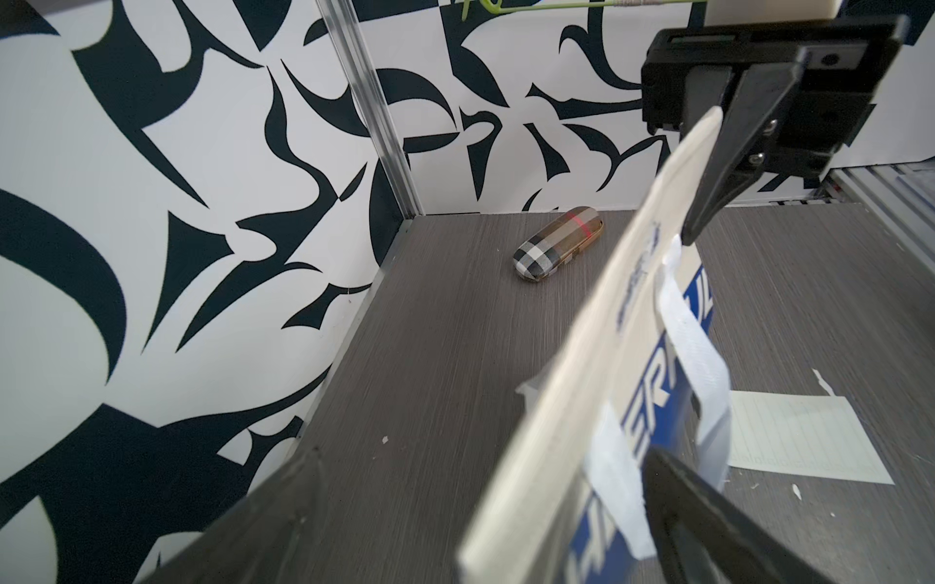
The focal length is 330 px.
**Question:** Along the line the hand is pointing, how far ahead of the fingertips does the plaid pouch lie? Give it in m. Return JSON.
**Answer:** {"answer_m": 0.389}

**Question:** How far laterally do the gripper fingers have to travel to be aligned with the plaid pouch? Give it in m. Return JSON. Count left as positive.
**Answer:** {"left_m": -0.116}

